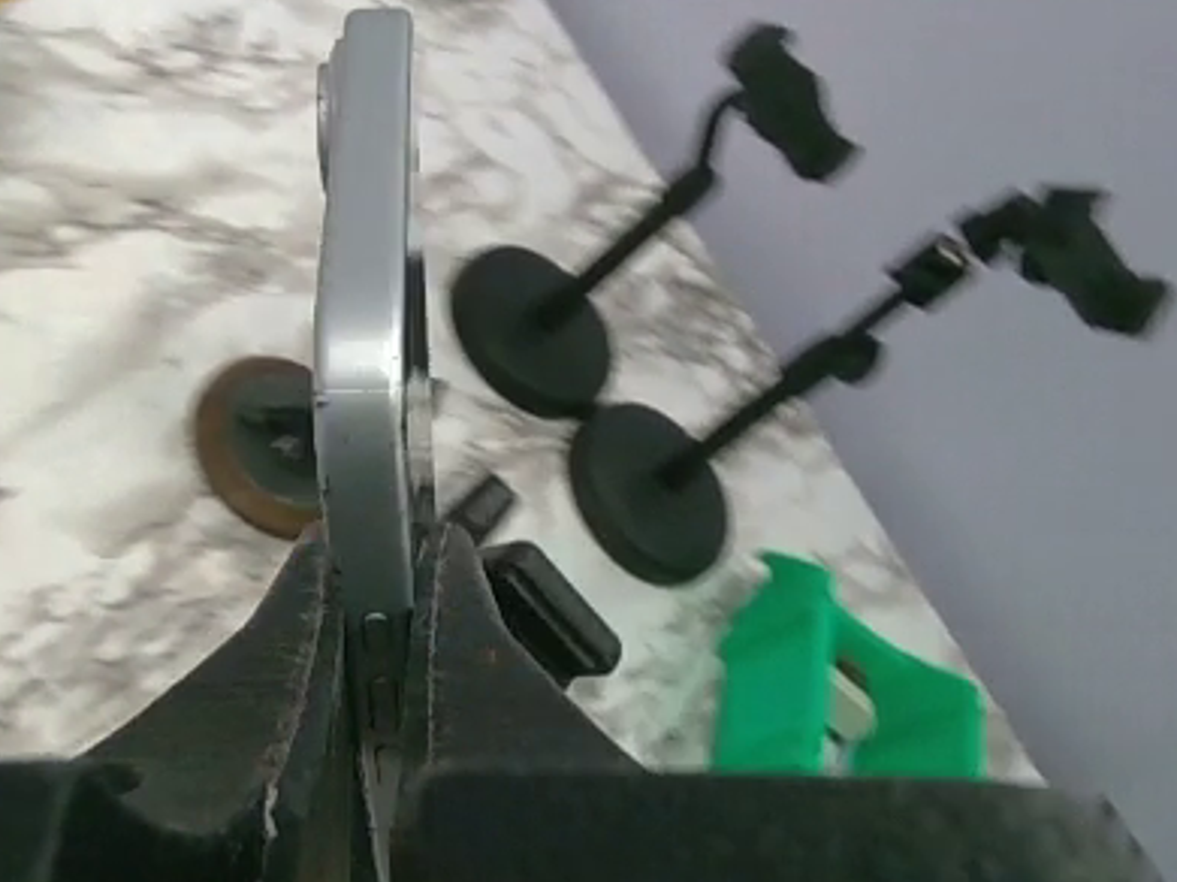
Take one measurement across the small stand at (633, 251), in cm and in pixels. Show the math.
Physical size ≈ 22.5 cm
Edge pixels: (482, 377), (821, 96)
Apparent size = √((821 - 482)² + (377 - 96)²) = 440 px
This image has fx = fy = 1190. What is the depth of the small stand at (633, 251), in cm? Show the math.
Depth = focal length · physical size / apparent size = 1190 · 22.5 / 440 = 60.9 cm
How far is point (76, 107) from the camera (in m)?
0.58
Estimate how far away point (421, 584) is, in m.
0.12
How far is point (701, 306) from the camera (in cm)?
81.6
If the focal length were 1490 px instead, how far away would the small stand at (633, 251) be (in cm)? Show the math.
Depth = focal length · physical size / apparent size = 1490 · 22.5 / 440 = 76.2 cm
